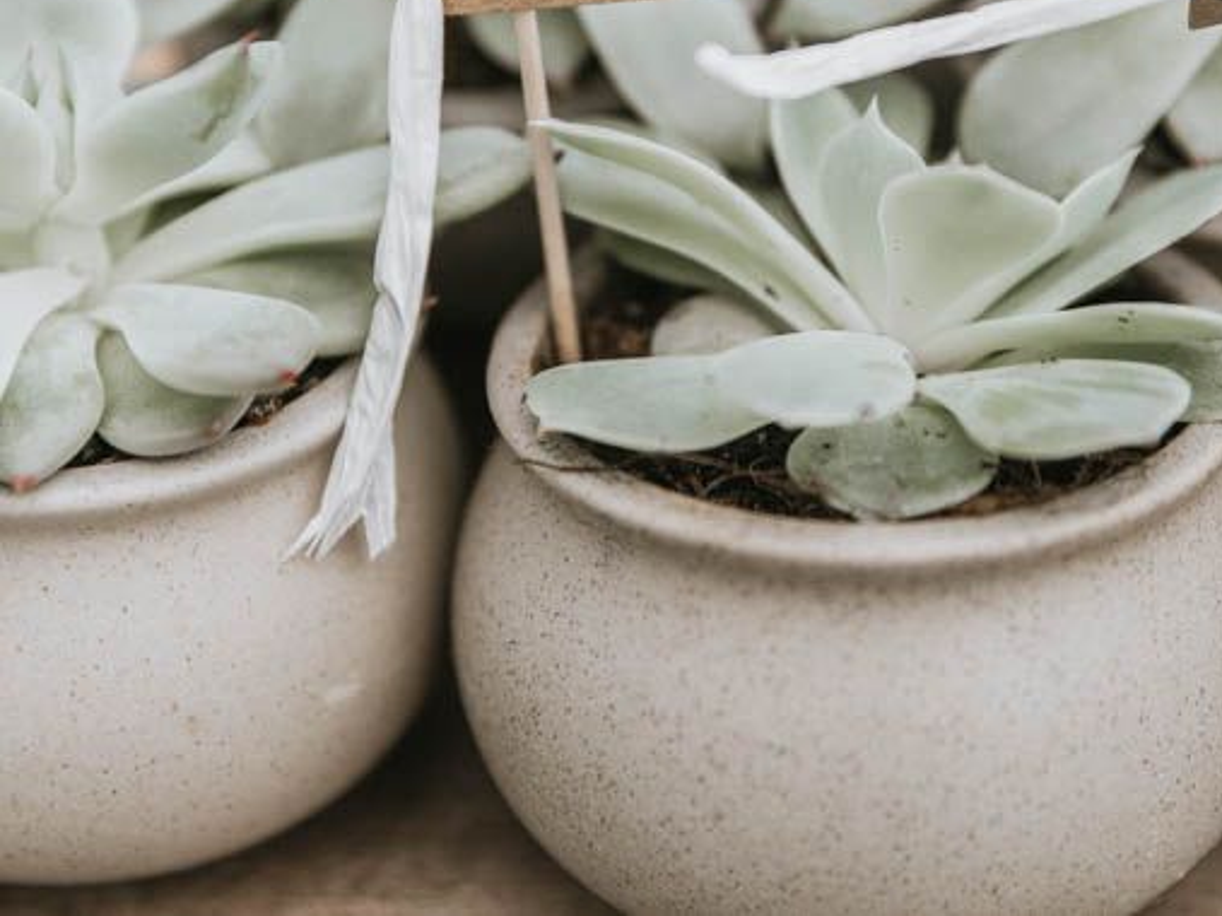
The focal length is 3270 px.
Actual length of the pot rim seen at column 856, row 536, please. Report lengths in cm. Just the number.
6.5

Give the 3D distance separating the wooden skewer stick seen at column 545, row 189 and the pot rim seen at column 856, row 536. Report lengths in cm. Just the number.
5.1

In this picture, how far from the camera is the pot rim seen at column 856, row 536? Report lengths in cm. Just the number.
29.8

What depth would a depth sensor at the camera report for the wooden skewer stick seen at column 545, row 189? Report lengths in cm. Just the number.
32.4

